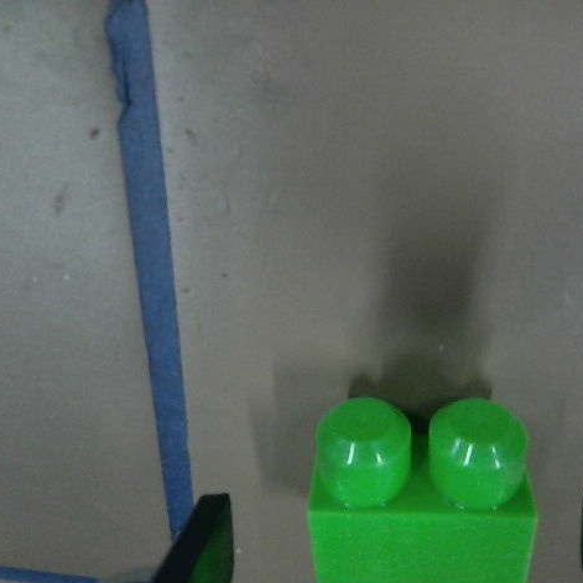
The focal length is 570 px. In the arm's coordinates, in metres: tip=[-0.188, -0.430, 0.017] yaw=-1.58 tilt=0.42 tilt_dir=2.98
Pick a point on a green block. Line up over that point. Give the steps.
Green block: at (415, 544)
Spot straight below the gripper: (405, 508)
Gap right in the picture ≈ 0.003 m
Gap up in the picture ≈ -0.010 m
Picture right, in the arm's axes = (cos(yaw), sin(yaw)) = (cos(-1.58), sin(-1.58)) = (-0.009, -1.000)
Picture up, in the arm's axes = (-sin(yaw), cos(yaw)) = (1.000, -0.009)
Move = gap right × picture right + gap up × picture up = 0.003 × (-0.009, -1.000) + (-0.010) × (1.000, -0.009) = (-0.010, -0.003) m
Target = tip + move = (-0.188, -0.430) + (-0.010, -0.003) = (-0.198, -0.433) m
Distance to move = √((-0.010)² + (-0.003)²) = 0.010 m
Lined up before the move (within 0.02 m)? 0.010 < 0.02, so yes
